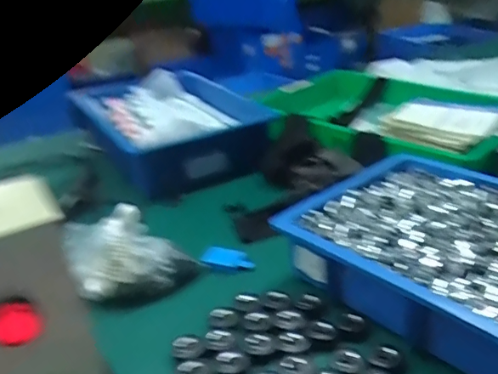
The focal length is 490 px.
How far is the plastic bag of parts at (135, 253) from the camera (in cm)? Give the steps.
Endpoints: (67, 262), (198, 263)
Real span ~ 18.0 cm
Span in the image = sqrt((198 - 67)**2 + (263 - 262)**2) = 131 px
Distance from the camera = focal length * real span / span in the image = 490 * 18.0 / 131 = 67.3 cm
